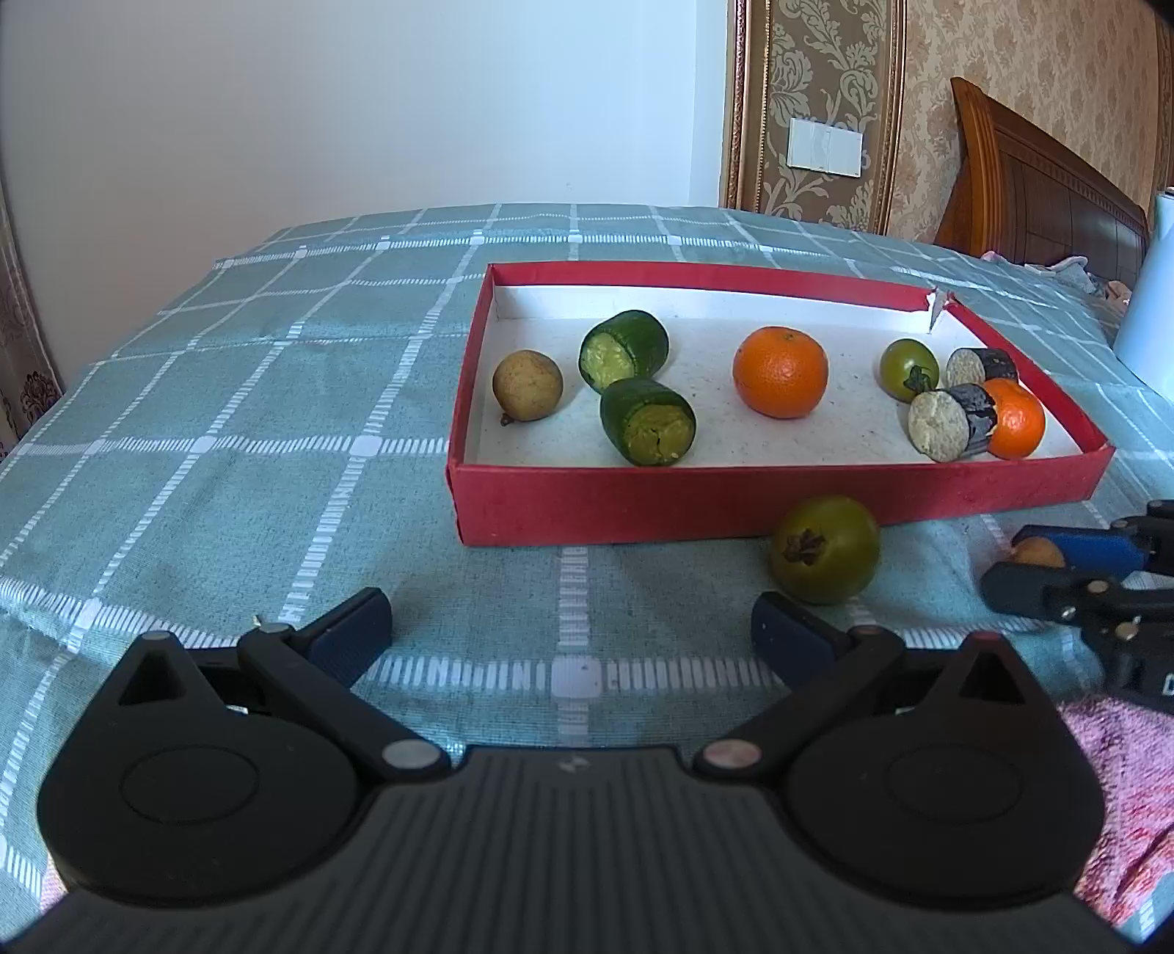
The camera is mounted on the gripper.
Okay, the green round fruit at pixel (908, 368) versus the small brown fruit at pixel (1037, 551): which one's closer to the camera?

the small brown fruit

Okay, the red tray versus the tan fruit at pixel (527, 386): which one's closer to the camera?

the red tray

Quick check: width of the tan fruit at pixel (527, 386)? Report lengths in cm. No need to be exact.

3 cm

How much is the distance from the green round fruit at pixel (908, 368) to the tan fruit at pixel (527, 386)? Report lengths in cm. No need to be exact.

19 cm

